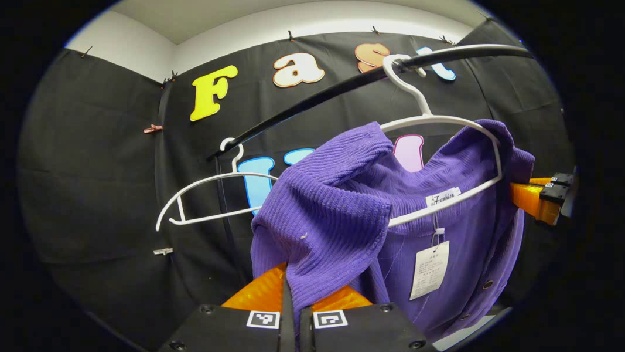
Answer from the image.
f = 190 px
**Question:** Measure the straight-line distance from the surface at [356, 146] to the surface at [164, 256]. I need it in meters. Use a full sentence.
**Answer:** As the crow flies, the surface at [356, 146] to the surface at [164, 256] is 1.031 m.

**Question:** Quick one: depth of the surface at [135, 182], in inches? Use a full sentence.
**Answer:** From the lens, the surface at [135, 182] is about 23.0 in away.

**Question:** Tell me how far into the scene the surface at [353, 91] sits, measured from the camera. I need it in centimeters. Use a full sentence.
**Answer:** Measured from the camera, the surface at [353, 91] is 73.1 cm away.

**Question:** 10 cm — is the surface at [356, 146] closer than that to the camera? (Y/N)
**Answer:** N

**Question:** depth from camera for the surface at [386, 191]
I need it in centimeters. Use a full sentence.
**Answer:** Seen from the camera, the surface at [386, 191] lies at a depth of 17.1 cm.

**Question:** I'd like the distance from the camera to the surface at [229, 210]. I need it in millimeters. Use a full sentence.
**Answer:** The depth of the surface at [229, 210] is 725 mm.

